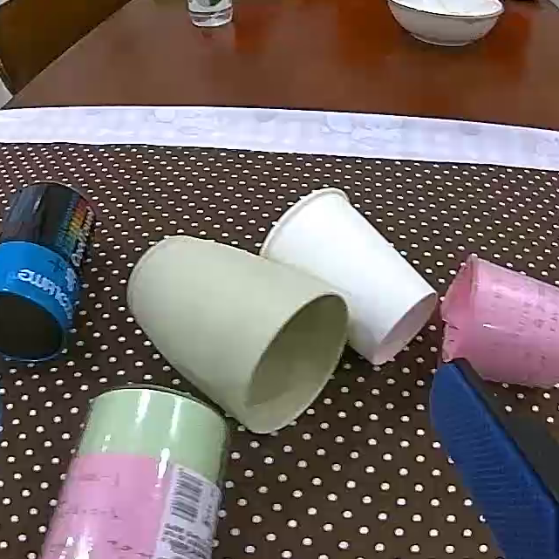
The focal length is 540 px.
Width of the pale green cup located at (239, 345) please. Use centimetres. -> 7.7 cm
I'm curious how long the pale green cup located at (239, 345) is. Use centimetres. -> 12.4 cm
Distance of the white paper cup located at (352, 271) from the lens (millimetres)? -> 280 mm
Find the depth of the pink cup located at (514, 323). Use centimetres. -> 24.0 cm
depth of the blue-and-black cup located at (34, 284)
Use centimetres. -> 29.5 cm
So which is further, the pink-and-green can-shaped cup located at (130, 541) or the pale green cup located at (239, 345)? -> The pale green cup
